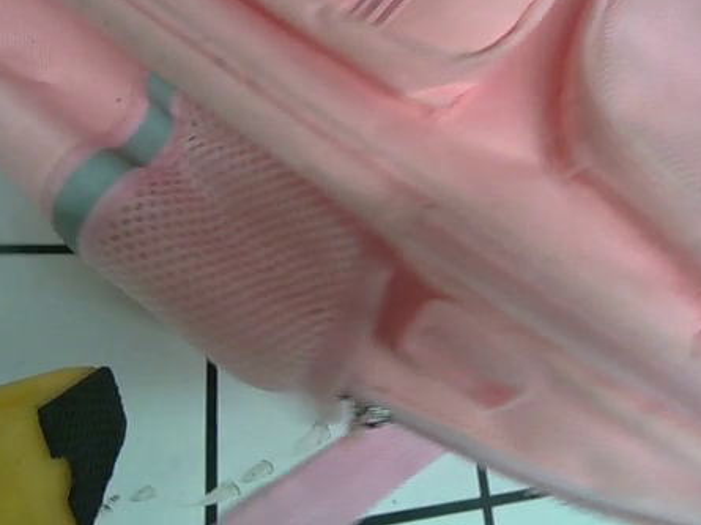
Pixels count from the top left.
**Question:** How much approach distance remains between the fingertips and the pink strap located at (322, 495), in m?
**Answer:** approximately 0.075 m

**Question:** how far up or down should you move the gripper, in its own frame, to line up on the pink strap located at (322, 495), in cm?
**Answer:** down 12.3 cm

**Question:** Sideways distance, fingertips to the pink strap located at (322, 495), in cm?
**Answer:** left 3.3 cm

